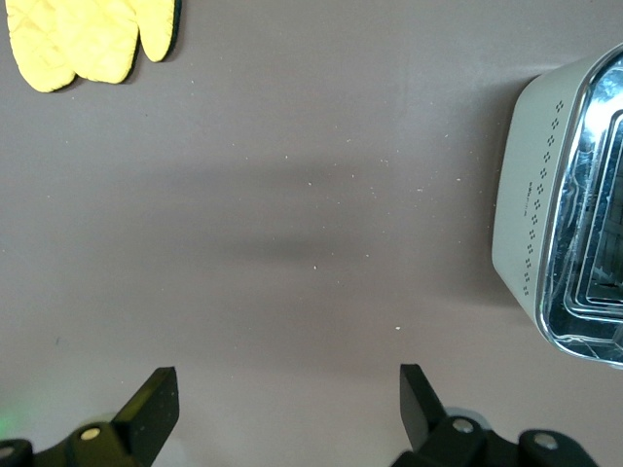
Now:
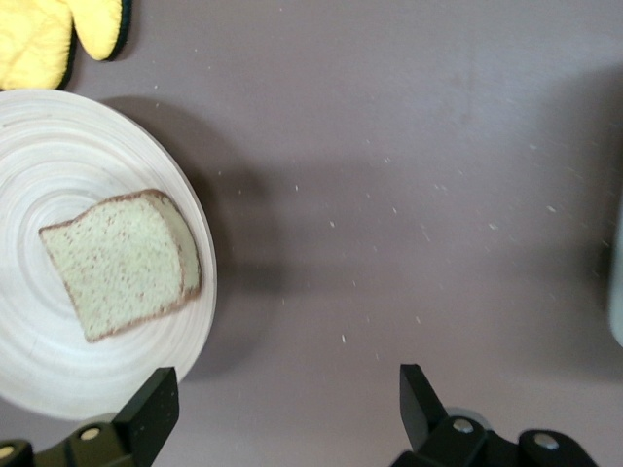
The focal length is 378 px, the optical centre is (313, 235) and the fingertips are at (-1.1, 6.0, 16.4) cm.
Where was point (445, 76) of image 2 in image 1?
[389, 84]
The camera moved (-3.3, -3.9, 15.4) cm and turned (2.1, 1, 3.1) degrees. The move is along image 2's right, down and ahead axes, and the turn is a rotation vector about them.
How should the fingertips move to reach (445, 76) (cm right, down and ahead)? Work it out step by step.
Same point in image 1: (389, 84)
Lens distortion: small
With the camera's turn undone = (389, 84) rotated by (-2.1, -1, -3.1) degrees = (373, 97)
Parallax in x = 373 - 445 = -72 px
Pixels from centre = 373 - 313 = 60 px
Depth = (focal length * move right - pixels from centre * move ahead) / parallax = (378 * (-3.3) - 60 * 15.4) / (-72) = (-1247.4 - 924) / (-72) = -2171.4 / (-72) = 30.2 cm
Right of the camera ≈ 10.6 cm
Down from the camera ≈ -12.8 cm
Offset = (right, down, depth) - fingertips = (10.6, -12.8, 30.2) - (-1.1, 6.0, 16.4) = (11.7, -18.8, 13.8) cm
Between the fingers? no
